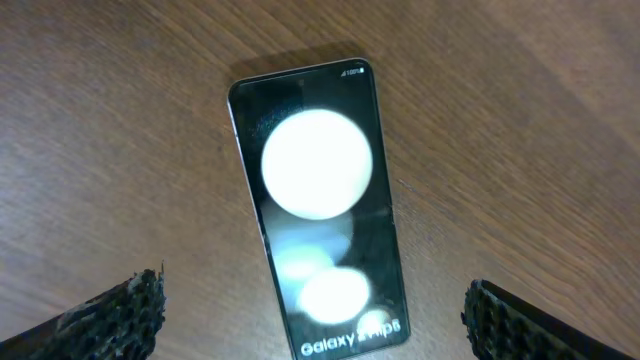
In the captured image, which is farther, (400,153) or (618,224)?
(618,224)

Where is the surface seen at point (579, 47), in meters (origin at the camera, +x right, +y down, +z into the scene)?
(0.163, -0.084, 0.202)

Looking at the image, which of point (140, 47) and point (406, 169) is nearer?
point (140, 47)

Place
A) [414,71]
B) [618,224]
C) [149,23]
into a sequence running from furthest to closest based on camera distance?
[618,224] → [414,71] → [149,23]

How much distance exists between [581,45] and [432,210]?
0.140 metres

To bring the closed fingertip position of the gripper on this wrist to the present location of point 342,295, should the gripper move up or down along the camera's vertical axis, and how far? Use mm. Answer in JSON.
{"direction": "down", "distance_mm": 38}

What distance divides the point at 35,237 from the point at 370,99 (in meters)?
0.200

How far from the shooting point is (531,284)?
0.228m

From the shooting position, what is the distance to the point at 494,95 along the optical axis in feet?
0.655

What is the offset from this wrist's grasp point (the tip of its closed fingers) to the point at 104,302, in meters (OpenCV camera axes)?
(-0.049, -0.006, -0.022)

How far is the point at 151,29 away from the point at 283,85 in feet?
0.241

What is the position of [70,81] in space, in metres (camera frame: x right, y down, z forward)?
(-0.129, -0.051, 0.166)

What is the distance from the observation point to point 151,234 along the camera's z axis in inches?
7.27

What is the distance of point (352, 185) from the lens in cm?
18.9

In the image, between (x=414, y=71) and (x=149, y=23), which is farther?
(x=414, y=71)

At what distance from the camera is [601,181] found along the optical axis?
0.222m

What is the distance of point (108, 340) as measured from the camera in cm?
7.1

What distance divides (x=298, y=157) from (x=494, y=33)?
139 millimetres

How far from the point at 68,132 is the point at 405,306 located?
8.66 inches

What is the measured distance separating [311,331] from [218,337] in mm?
58

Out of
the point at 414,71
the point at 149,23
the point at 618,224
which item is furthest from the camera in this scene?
the point at 618,224

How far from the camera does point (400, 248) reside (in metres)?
0.208

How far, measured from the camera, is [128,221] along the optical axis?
182 millimetres

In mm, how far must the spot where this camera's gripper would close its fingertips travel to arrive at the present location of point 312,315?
116

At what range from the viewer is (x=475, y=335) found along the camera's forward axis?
97 mm

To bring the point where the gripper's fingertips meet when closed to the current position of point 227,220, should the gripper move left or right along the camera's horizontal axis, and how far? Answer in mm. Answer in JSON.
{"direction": "left", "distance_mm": 53}

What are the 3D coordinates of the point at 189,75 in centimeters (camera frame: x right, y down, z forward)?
(-7.0, -5.6, 17.3)
